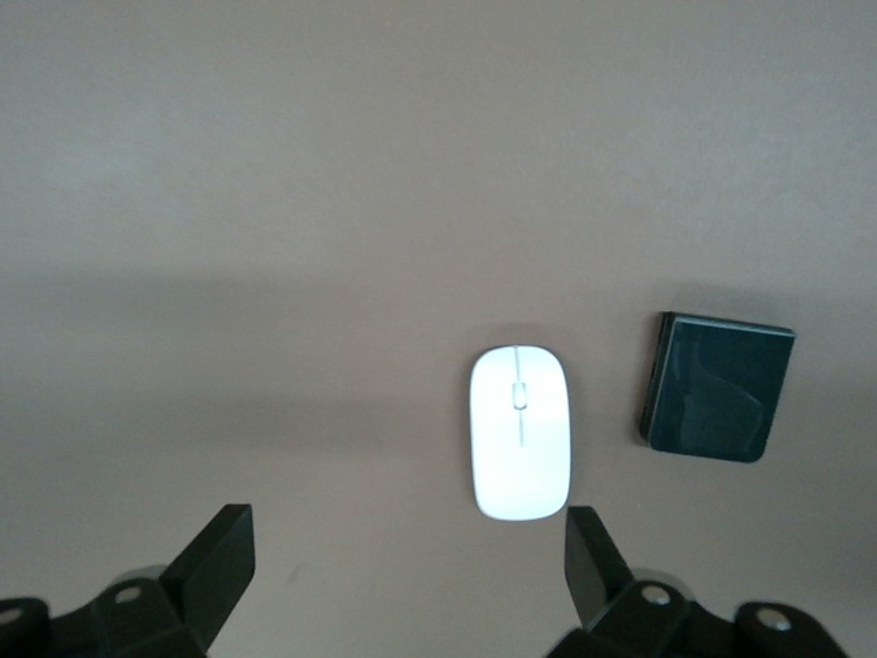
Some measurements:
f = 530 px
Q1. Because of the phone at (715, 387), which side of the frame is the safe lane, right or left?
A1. left

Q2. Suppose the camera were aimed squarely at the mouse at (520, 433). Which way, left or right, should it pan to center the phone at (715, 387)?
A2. right

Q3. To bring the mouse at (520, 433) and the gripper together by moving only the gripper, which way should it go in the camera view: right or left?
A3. right

